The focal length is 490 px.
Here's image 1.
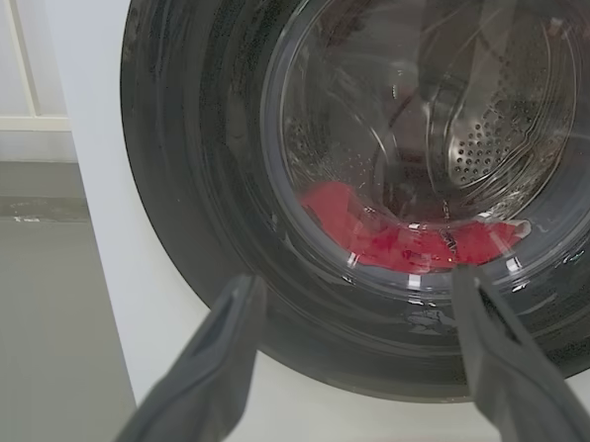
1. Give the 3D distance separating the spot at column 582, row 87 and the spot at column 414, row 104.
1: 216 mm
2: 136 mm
2
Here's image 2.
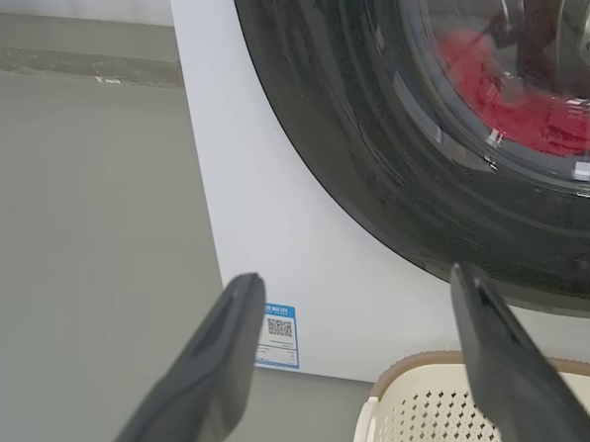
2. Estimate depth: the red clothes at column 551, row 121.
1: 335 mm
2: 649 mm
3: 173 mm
1
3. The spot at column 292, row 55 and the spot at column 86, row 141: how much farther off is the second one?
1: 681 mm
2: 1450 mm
1
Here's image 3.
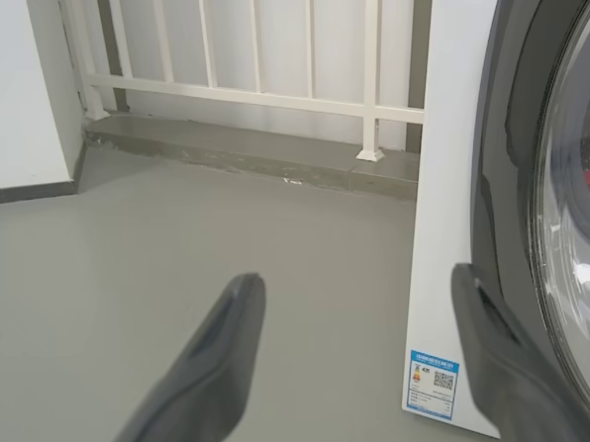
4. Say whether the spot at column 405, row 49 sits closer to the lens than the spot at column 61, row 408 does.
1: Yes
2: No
2
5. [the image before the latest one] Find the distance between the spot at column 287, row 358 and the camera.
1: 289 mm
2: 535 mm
2
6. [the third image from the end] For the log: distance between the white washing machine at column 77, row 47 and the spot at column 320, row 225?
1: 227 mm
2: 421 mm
1
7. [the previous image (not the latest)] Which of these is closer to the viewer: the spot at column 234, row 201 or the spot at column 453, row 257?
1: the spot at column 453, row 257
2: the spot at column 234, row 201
1
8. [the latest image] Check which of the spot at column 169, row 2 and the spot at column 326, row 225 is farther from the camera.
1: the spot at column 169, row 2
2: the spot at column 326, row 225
1
